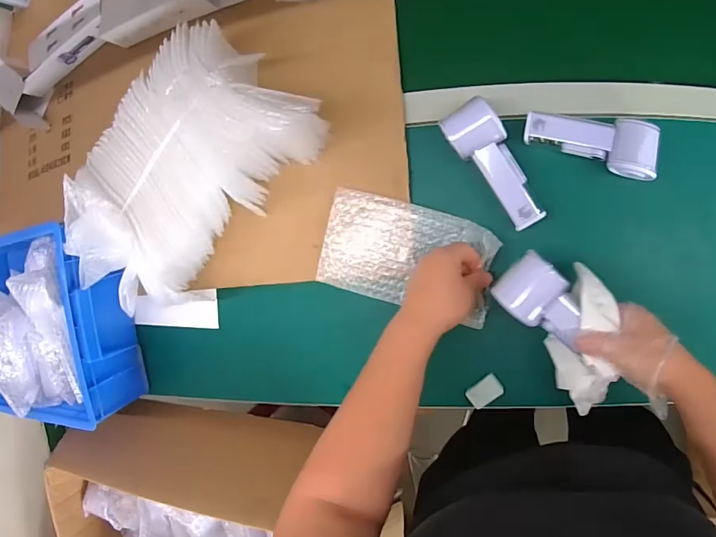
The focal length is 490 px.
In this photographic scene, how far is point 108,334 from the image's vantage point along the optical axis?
64.5 centimetres

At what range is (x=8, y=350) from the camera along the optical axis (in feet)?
1.903

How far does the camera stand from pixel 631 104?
1.567 ft

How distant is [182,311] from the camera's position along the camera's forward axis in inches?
27.37

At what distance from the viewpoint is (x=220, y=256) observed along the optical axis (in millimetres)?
662

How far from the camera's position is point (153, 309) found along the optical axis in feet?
2.364

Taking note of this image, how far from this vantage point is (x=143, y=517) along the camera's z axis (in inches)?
28.24

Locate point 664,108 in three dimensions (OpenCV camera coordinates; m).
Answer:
(0.346, -0.198, 0.467)

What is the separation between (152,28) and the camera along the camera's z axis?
25.30 inches

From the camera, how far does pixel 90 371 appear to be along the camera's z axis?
609mm
